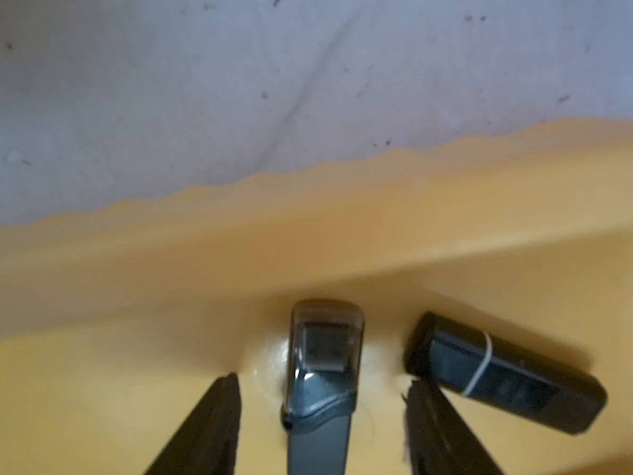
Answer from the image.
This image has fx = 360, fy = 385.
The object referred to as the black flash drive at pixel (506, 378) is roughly 2.2 inches long.
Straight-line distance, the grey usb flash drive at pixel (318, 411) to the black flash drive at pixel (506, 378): 2.0 inches.
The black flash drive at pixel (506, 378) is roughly 0.7 inches across.
